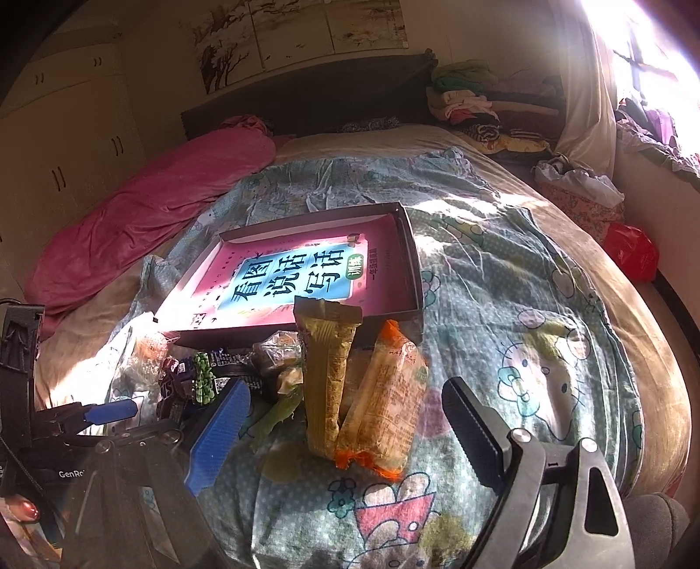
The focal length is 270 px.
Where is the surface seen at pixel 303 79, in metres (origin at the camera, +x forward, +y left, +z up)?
(1.502, 0.334, 1.743)

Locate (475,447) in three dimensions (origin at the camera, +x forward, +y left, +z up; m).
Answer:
(0.075, -0.044, -0.048)

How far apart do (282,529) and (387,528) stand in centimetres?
7.1

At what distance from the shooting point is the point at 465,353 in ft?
0.66

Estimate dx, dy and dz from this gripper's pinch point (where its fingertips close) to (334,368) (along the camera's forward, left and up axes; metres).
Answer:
(0.008, 0.008, 0.004)

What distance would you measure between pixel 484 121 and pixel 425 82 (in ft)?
2.09

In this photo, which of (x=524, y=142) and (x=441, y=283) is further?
(x=524, y=142)

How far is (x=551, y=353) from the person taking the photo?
0.597 ft

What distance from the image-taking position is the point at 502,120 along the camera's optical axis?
1.11m

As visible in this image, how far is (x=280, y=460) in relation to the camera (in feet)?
0.55

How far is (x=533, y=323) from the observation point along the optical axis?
20.7 centimetres

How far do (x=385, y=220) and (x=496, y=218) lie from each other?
176 millimetres

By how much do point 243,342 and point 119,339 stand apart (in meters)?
0.22

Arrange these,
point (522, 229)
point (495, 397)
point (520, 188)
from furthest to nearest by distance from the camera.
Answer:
point (520, 188) > point (522, 229) > point (495, 397)

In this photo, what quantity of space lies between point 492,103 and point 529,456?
1.84 meters

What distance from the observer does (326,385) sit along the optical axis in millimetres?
138

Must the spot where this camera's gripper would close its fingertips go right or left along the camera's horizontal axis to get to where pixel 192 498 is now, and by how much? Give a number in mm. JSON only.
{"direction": "left", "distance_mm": 39}

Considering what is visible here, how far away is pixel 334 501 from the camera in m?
0.14

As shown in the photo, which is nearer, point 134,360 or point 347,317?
point 347,317

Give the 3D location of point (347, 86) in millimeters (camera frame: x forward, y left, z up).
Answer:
(1494, -3, 1624)

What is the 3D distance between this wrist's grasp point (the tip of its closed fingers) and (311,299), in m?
0.05

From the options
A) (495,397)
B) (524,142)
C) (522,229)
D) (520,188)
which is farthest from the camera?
(524,142)

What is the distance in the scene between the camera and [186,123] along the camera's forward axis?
1.71 meters

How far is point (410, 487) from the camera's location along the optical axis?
141mm

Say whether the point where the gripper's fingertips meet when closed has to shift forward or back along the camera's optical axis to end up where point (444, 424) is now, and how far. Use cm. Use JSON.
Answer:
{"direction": "forward", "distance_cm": 3.5}

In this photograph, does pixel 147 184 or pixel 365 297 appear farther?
pixel 147 184

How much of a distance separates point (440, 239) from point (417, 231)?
4.4 cm
